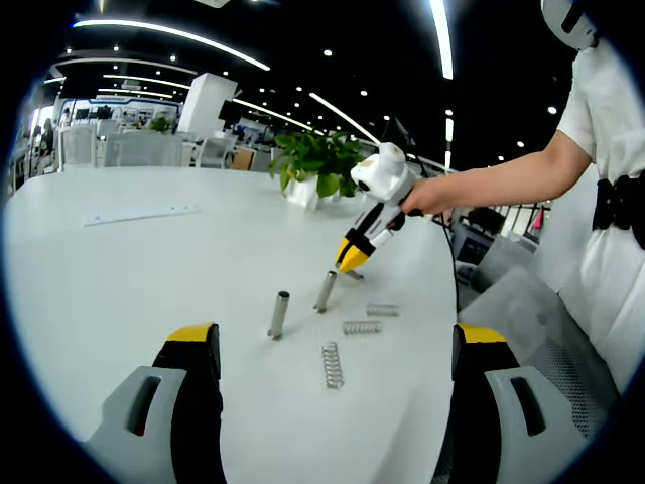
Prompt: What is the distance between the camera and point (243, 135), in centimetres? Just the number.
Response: 523.3

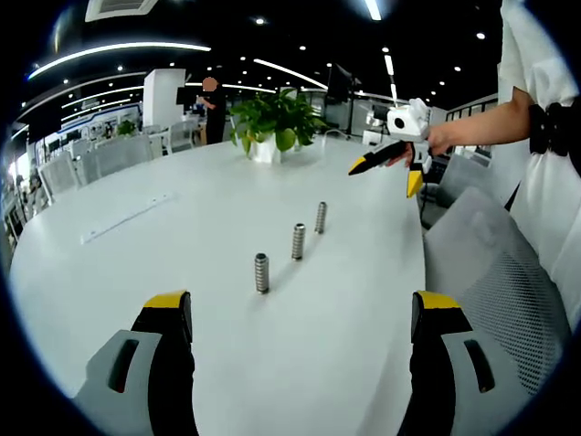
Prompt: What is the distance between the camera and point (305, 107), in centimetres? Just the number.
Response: 62.9

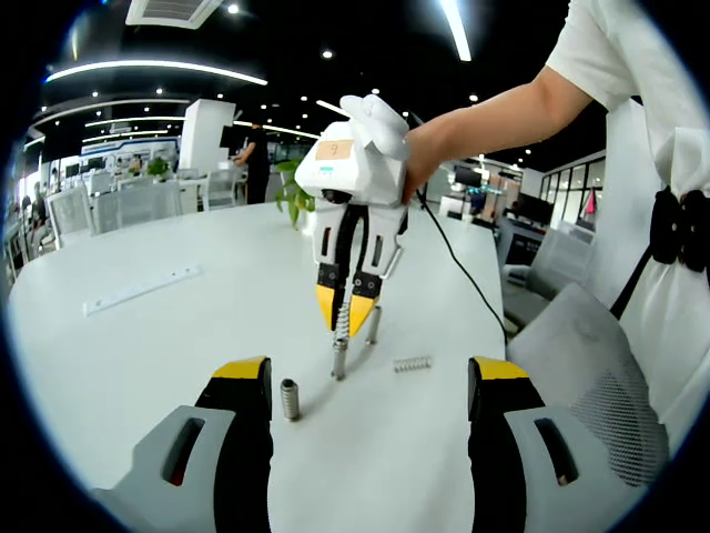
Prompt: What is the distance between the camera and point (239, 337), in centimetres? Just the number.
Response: 27.7

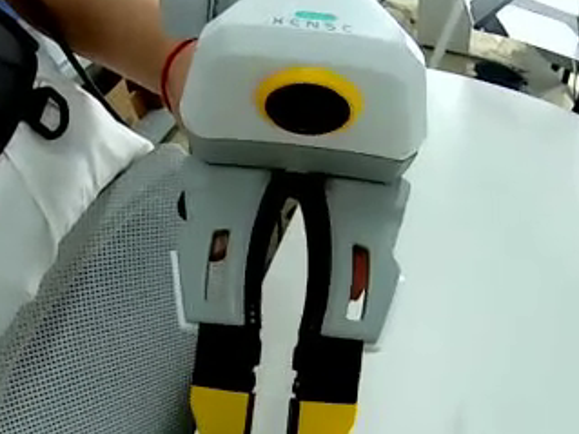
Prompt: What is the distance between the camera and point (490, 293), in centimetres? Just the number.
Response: 32.9

